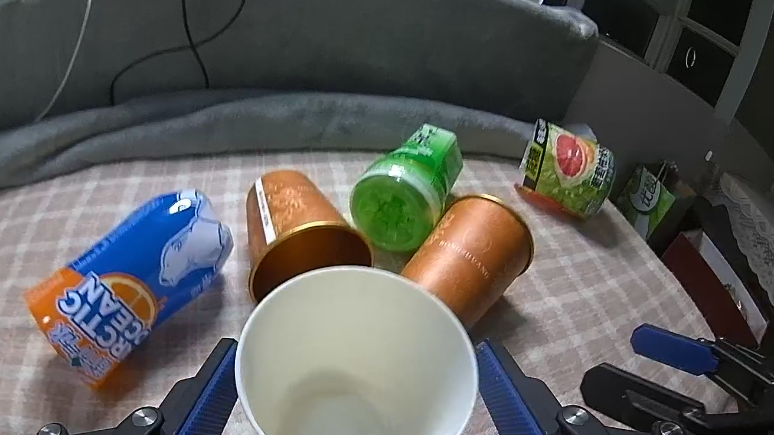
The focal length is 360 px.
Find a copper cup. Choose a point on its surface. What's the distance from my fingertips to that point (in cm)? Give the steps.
Where the fingertips would meet: at (359, 341), depth ≈ 13.1 cm
Copper cup: at (480, 247), depth ≈ 20.4 cm
Forward = object depth − fingertip depth = 20.4 − 13.1 = 7.3 cm
Right of the fingertips ≈ 7.0 cm
Down from the fingertips ≈ -3.5 cm
Total distance = √(forward² + right² + down²) = √(7.3² + 7.0² + (-3.5)²) = 10.7 cm
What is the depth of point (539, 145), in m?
0.321
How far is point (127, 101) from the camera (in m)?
0.292
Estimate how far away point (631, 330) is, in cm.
24.9
